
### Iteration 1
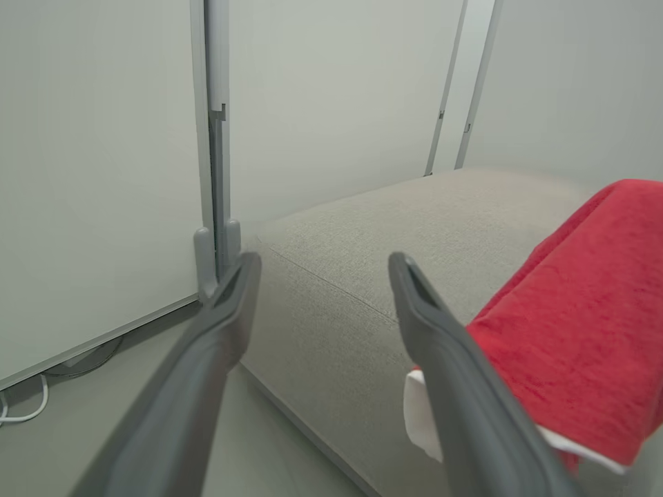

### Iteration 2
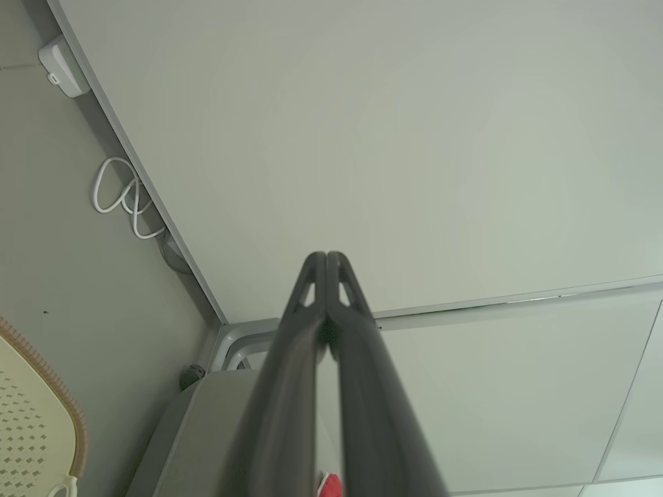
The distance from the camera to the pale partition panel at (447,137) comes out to 0.624 meters.
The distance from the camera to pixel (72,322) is 0.566 meters.
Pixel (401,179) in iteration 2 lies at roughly 0.674 meters from the camera.
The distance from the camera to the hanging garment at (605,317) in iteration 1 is 0.143 meters.
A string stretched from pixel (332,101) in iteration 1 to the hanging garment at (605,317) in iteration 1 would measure 0.865 meters.
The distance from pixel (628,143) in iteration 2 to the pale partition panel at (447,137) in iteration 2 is 0.348 meters.
